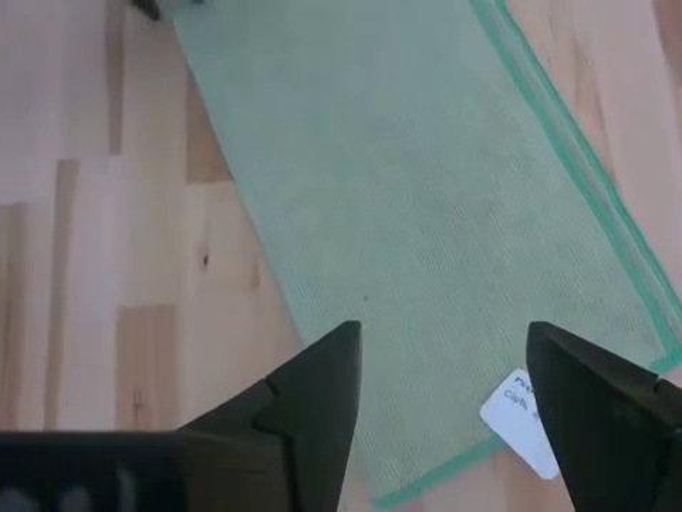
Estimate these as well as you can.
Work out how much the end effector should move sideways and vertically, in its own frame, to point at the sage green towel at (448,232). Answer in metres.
0.017 m to the right and 0.026 m down.
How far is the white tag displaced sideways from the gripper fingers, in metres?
0.050 m to the right.
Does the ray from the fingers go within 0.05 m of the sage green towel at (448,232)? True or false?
True.
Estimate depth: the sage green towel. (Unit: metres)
0.277 m.
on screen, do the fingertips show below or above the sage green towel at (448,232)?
Below.
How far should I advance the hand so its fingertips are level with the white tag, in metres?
0.113 m.
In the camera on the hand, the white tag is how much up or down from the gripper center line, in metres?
0.116 m down.
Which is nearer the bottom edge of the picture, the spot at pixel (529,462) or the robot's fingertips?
The spot at pixel (529,462).
